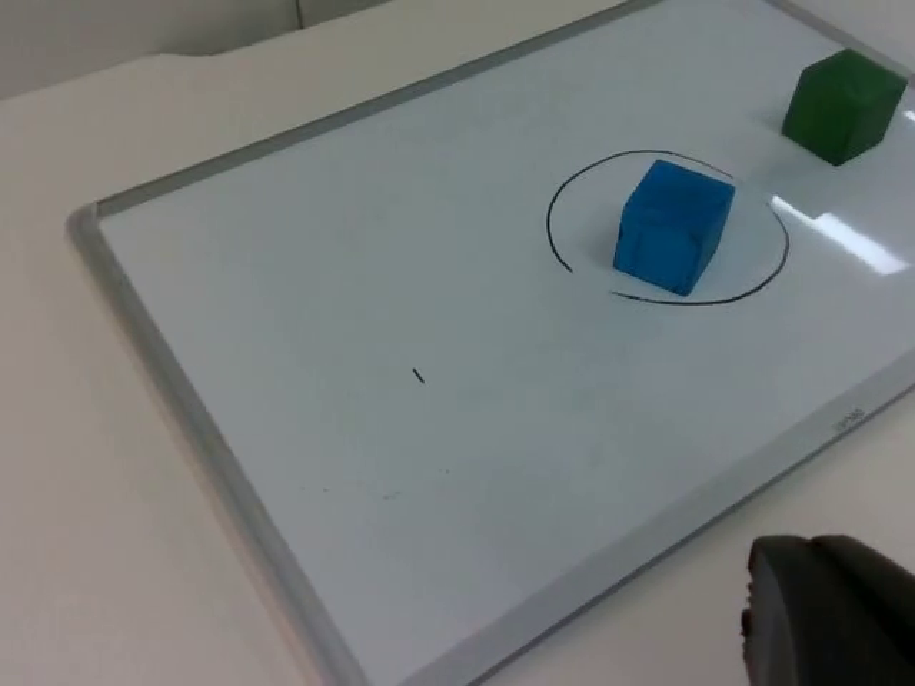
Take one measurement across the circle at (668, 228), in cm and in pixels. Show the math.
Real span: about 15.0 cm
Opposite edges: (549, 207), (788, 251)
Span in pixels = sqrt((788 - 549)^2 + (251 - 207)^2) = 243 px
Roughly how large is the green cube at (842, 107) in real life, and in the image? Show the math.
Real span: about 6.8 cm
Opposite edges: (798, 85), (886, 129)
Span in pixels = sqrt((886 - 798)^2 + (129 - 85)^2) = 98 px
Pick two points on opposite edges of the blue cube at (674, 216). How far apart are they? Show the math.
Real span: about 6.8 cm
Opposite edges: (650, 282), (692, 170)
Span in pixels = sqrt((692 - 650)^2 + (282 - 170)^2) = 120 px
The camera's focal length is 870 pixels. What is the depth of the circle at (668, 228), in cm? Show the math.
Depth = focal length * real span / span in pixels = 870 * 15.0 / 243 = 53.7 cm
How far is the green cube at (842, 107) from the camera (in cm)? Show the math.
Depth = focal length * real span / span in pixels = 870 * 6.8 / 98 = 60.4 cm
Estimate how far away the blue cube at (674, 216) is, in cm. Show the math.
Depth = focal length * real span / span in pixels = 870 * 6.8 / 120 = 49.3 cm
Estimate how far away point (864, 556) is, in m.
0.107
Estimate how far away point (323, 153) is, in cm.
61.1
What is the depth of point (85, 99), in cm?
65.8
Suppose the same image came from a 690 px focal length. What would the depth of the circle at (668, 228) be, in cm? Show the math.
Depth = focal length * real span / span in pixels = 690 * 15.0 / 243 = 42.6 cm
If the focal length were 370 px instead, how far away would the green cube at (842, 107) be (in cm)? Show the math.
Depth = focal length * real span / span in pixels = 370 * 6.8 / 98 = 25.7 cm
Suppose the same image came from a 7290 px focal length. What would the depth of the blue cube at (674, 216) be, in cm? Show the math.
Depth = focal length * real span / span in pixels = 7290 * 6.8 / 120 = 413.1 cm
